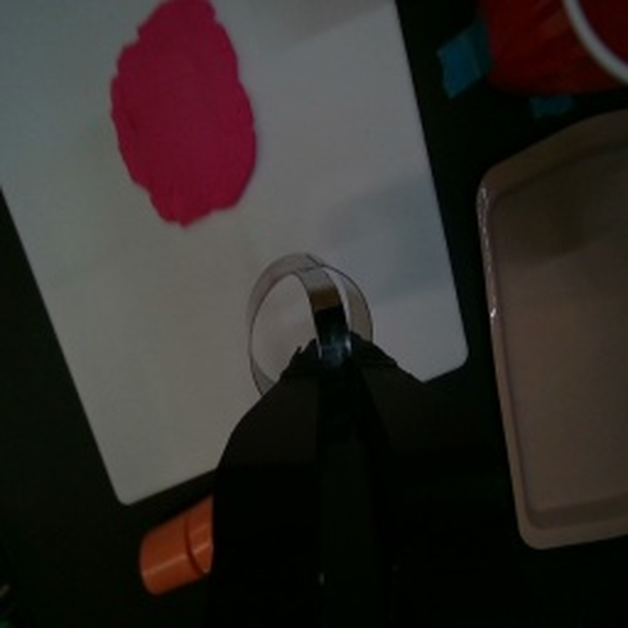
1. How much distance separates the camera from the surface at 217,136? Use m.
0.246 meters
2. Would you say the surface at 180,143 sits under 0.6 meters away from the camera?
yep
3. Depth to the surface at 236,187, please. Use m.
0.250 meters
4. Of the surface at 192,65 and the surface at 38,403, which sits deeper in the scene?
the surface at 38,403
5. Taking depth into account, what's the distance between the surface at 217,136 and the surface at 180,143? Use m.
0.024 meters
